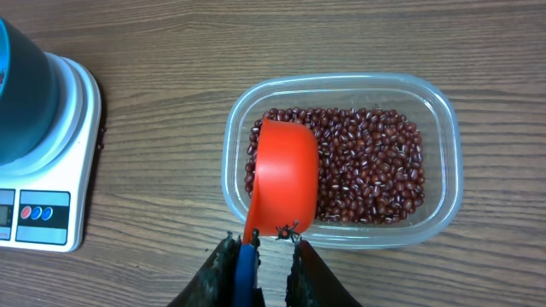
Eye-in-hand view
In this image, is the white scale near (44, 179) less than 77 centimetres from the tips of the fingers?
yep
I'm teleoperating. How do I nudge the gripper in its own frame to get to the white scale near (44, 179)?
left 24.5 centimetres, down 7.9 centimetres, forward 18.4 centimetres
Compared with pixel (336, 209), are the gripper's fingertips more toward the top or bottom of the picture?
bottom
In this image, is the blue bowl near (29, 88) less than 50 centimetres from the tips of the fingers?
yep
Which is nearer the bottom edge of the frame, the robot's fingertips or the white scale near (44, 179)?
the robot's fingertips
